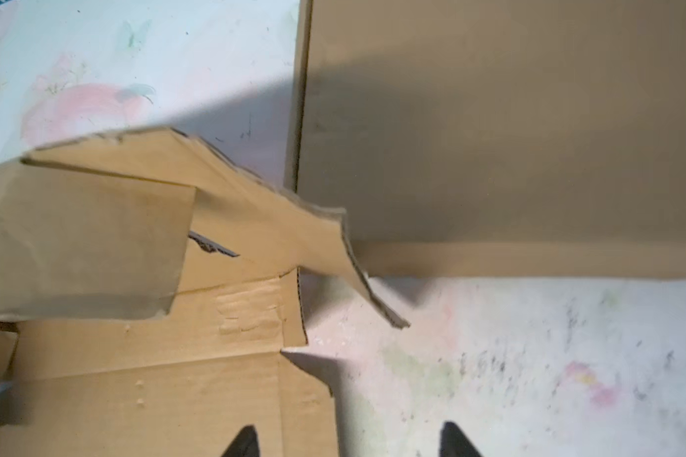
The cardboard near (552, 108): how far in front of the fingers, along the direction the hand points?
11.9 cm in the pointing direction.

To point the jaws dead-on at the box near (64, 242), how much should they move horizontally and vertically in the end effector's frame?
The gripper should go 7.7 cm to the left and 4.8 cm up.

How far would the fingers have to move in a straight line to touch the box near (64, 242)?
It measures 9.3 cm.

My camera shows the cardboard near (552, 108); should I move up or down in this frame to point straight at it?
The gripper should go up.

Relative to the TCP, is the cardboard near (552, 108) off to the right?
Yes.

